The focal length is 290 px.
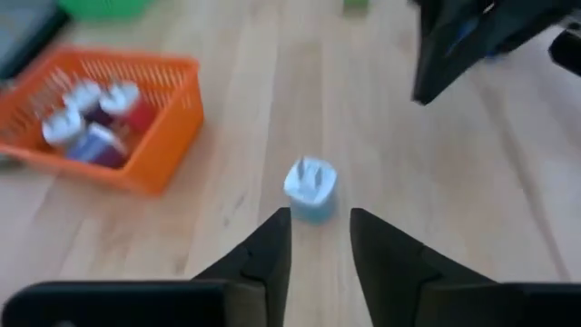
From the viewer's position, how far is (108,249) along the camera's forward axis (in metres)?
0.21

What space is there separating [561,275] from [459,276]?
0.554 ft

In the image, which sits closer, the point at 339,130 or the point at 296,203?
the point at 296,203

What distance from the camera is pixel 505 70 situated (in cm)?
25.8

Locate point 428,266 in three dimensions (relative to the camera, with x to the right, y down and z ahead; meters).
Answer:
(0.030, 0.022, 0.064)

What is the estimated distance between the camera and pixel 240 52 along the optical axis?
0.32m

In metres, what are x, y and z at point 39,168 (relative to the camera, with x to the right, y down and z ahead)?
(-0.228, 0.002, 0.262)

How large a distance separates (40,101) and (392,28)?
0.34 metres

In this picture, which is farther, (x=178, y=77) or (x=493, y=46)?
(x=178, y=77)

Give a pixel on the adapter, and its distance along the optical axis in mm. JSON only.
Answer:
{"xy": [310, 189], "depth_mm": 182}

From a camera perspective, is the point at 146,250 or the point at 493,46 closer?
the point at 493,46

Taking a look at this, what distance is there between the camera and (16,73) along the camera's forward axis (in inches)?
13.14

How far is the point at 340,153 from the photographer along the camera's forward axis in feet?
0.76

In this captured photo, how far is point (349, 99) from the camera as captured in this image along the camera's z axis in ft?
0.86

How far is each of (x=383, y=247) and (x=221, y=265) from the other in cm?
4.1

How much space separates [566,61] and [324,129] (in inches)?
6.32

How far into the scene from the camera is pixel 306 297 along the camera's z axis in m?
0.18

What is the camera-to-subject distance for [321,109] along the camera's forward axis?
259mm
